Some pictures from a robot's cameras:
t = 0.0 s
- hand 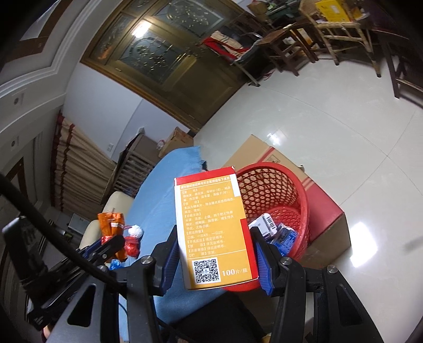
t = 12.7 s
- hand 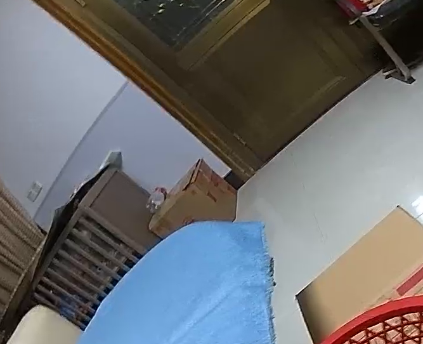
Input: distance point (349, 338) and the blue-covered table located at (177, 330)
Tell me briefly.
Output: Around 23.6 cm.
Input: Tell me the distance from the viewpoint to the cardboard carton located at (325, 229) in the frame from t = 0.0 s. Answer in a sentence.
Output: It's 26.6 cm away.
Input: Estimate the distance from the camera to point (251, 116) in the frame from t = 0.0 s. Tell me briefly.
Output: Roughly 159.0 cm.
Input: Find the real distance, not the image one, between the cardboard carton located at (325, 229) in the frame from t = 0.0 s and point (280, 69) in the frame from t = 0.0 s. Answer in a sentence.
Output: They're about 209.4 cm apart.
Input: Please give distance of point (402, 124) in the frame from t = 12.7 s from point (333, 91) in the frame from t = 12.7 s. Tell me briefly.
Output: approx 98.5 cm
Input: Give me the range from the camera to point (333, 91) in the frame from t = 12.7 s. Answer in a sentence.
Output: It's about 262.1 cm away.
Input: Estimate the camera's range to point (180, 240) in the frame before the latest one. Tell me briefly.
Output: About 9.8 cm from the camera.
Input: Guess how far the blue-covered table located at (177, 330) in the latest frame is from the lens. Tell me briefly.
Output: 45.0 cm, roughly.
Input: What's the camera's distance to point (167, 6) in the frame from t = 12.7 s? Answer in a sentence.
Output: The depth is 251.1 cm.
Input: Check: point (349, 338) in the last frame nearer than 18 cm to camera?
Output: nope
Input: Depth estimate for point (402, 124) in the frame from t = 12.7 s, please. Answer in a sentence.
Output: The depth is 169.3 cm.
